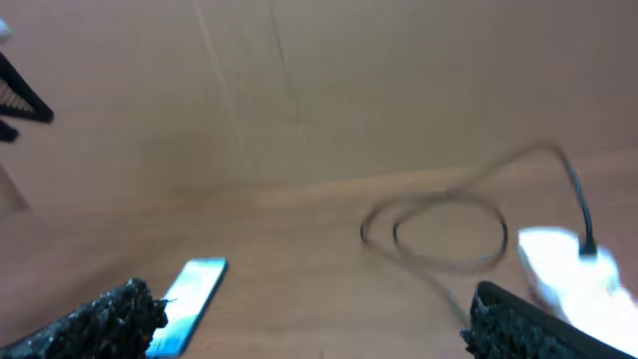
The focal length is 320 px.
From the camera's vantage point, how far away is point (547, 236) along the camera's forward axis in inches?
15.28

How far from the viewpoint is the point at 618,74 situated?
1.720 feet

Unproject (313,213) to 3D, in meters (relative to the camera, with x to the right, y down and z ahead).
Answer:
(-0.005, 0.066, 0.591)

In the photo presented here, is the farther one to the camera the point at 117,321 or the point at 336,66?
the point at 336,66

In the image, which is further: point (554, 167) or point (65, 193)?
point (65, 193)

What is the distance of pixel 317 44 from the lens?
58.4 cm

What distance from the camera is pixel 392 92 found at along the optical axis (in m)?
0.600

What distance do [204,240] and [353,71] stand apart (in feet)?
1.356

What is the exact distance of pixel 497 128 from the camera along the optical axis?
23.42 inches

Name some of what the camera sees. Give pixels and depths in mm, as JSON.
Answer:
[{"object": "strip", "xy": [568, 264], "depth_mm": 309}, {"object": "phone", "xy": [184, 299], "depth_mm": 454}]

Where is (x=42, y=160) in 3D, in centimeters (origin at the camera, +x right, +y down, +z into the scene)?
(-70.0, -4.5, 82.0)

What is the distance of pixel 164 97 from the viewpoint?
26.90 inches

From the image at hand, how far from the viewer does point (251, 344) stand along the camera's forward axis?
0.376m

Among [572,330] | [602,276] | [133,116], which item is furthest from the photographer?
[133,116]

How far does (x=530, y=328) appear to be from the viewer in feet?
0.227

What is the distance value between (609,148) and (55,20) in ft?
3.549

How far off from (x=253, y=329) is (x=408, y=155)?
431 millimetres

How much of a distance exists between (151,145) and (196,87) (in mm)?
193
